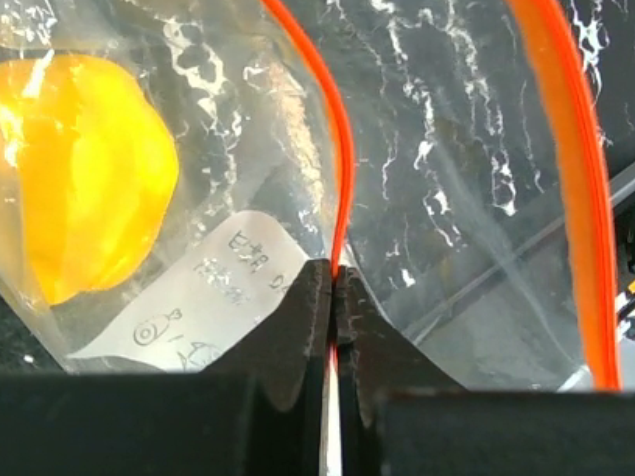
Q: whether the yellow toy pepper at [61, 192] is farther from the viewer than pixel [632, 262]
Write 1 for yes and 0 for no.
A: 0
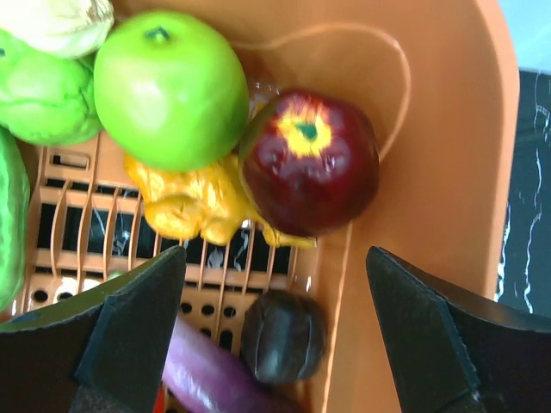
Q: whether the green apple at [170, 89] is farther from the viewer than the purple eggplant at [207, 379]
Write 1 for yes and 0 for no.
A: 0
